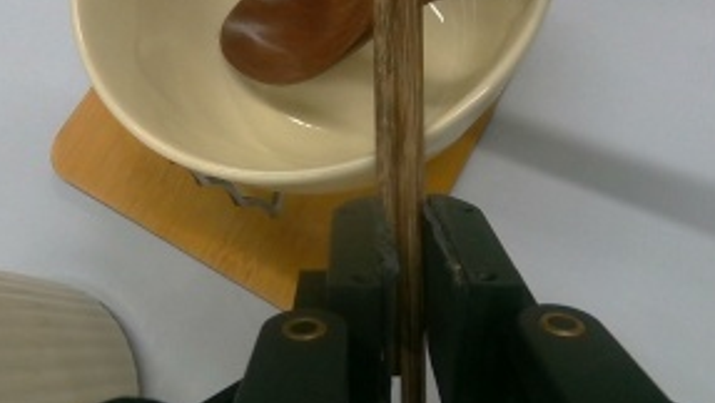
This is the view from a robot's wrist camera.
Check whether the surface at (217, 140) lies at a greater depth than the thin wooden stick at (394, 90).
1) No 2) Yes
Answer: 2) Yes
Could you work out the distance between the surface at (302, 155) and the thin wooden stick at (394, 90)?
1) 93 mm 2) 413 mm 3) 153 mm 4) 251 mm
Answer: 1) 93 mm
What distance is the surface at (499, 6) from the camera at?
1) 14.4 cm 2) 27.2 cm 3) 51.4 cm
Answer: 1) 14.4 cm
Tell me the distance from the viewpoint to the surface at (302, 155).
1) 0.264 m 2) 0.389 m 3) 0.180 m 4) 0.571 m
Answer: 3) 0.180 m
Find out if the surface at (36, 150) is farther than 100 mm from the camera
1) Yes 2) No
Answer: 1) Yes
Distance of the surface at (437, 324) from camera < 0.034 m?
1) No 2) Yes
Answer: 1) No
